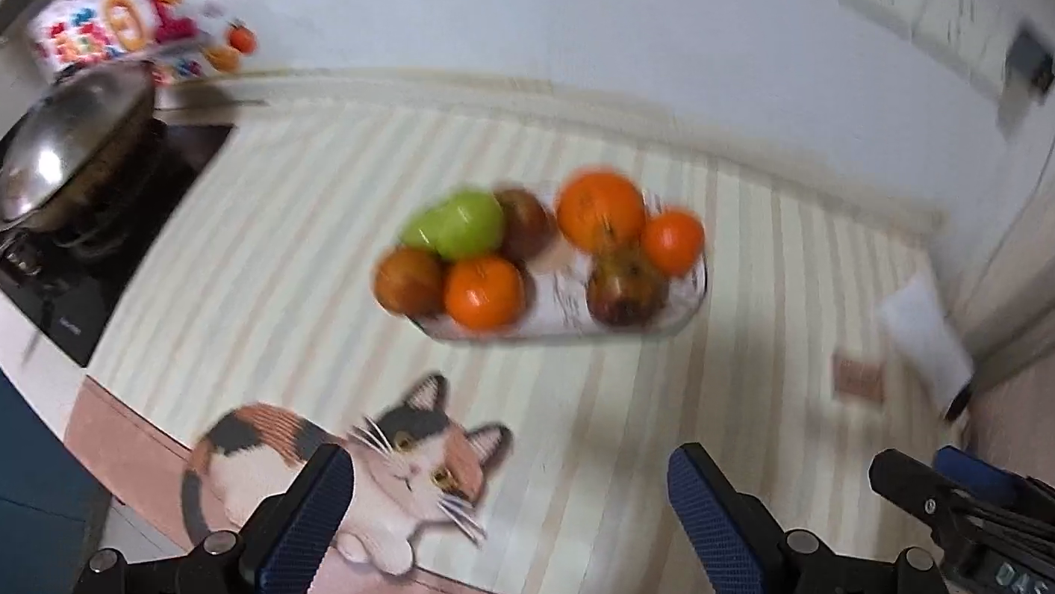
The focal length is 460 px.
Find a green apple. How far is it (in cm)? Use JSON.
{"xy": [465, 226], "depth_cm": 32.0}
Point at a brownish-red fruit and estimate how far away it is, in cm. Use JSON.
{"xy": [407, 284], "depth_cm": 32.4}
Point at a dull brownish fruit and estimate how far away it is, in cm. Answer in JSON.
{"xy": [527, 220], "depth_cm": 36.5}
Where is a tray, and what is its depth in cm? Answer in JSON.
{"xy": [556, 314], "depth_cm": 38.2}
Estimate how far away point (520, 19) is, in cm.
40.4
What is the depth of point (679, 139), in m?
0.468
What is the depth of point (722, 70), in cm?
38.1
